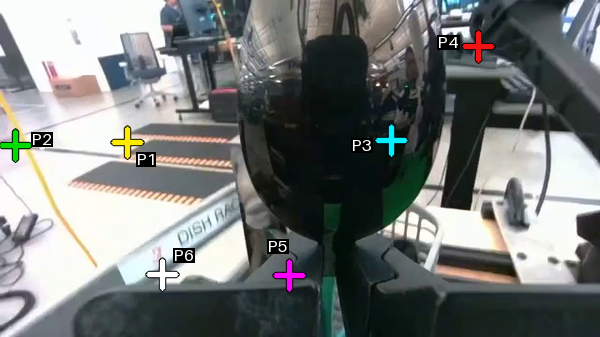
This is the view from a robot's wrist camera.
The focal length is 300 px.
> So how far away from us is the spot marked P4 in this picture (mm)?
375
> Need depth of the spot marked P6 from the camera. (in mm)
131
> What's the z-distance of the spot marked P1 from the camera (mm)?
3300
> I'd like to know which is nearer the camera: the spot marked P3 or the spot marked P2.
spot marked P3
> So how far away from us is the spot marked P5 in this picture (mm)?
61
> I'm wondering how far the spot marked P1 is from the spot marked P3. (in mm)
3776
